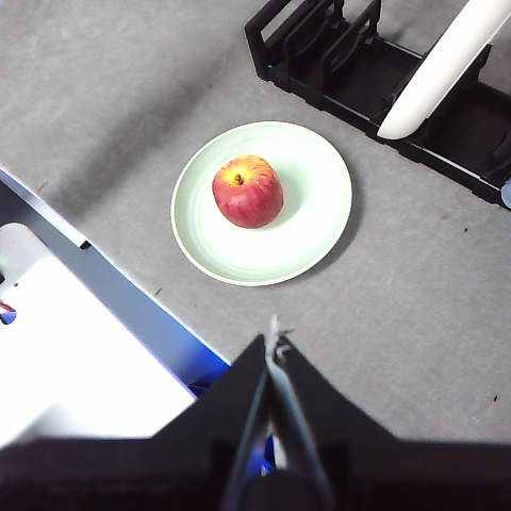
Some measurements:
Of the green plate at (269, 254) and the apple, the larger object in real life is the green plate.
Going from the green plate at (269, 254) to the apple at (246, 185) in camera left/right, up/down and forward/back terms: 23 mm left, 69 mm up and 40 mm back.
